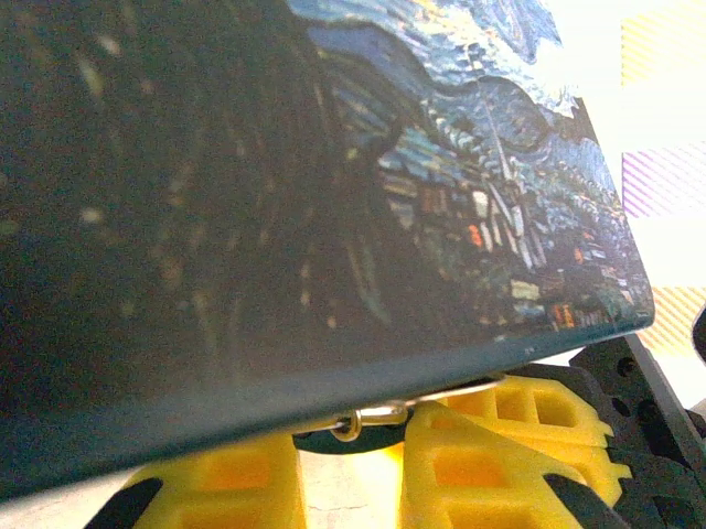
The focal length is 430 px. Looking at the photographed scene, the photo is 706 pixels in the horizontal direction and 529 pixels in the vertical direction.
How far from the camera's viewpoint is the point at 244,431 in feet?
0.141

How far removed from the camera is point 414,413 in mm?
85

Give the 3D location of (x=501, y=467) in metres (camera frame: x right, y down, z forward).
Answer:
(0.024, 0.031, 0.065)

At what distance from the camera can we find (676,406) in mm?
127

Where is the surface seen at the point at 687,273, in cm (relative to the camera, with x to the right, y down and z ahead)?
(41.5, 1.0, 52.1)

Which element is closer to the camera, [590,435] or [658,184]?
[590,435]

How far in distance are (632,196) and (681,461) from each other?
0.552 metres

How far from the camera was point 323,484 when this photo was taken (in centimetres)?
17.0

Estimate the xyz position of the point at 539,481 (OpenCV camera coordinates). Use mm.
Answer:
(27, 30, 61)

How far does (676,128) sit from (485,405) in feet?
1.948

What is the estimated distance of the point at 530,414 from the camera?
0.114 meters

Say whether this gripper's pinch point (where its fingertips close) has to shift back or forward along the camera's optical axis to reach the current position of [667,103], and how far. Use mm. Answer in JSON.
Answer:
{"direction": "forward", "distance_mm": 444}

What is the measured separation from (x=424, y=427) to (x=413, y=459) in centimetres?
1.2

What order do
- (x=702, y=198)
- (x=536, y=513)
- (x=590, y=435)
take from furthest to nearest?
(x=702, y=198), (x=590, y=435), (x=536, y=513)

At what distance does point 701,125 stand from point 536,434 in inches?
23.30

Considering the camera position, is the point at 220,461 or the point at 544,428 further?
the point at 544,428

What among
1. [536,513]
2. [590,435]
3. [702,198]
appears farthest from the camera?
[702,198]

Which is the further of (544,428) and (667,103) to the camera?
(667,103)

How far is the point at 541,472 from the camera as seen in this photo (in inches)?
2.48

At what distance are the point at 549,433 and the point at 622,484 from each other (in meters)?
0.018

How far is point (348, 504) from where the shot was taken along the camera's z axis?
17.9 cm

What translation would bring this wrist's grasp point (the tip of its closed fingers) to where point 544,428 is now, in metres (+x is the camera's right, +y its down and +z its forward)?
(0.050, 0.007, 0.018)

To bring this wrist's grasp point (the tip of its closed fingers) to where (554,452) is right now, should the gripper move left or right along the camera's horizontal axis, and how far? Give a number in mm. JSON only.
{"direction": "right", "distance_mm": 51}

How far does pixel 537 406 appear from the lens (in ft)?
0.395

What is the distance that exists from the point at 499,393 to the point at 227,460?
0.263 ft

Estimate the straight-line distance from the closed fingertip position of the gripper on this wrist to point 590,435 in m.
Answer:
0.066

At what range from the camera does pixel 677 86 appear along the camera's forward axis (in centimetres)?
53.0
